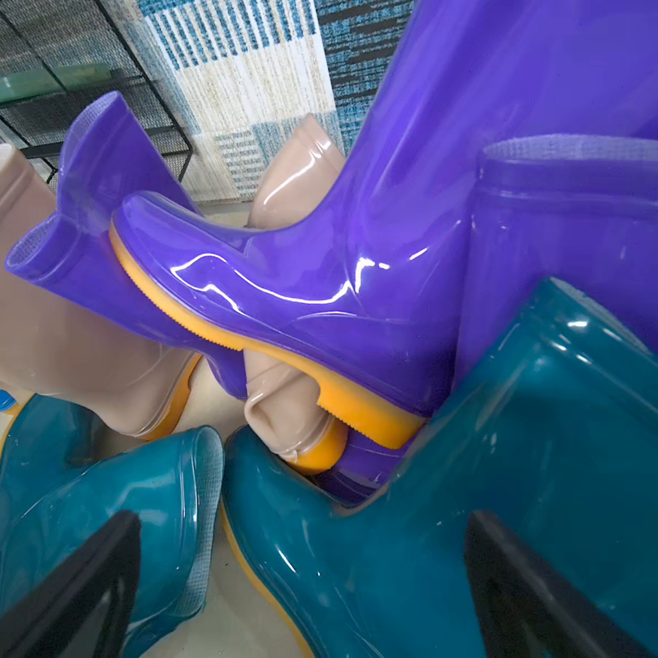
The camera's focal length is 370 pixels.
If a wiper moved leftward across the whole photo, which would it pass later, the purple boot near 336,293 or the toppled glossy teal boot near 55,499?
the toppled glossy teal boot

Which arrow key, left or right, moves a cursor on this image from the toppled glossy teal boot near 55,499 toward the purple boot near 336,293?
right

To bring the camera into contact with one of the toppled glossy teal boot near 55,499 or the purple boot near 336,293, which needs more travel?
the toppled glossy teal boot

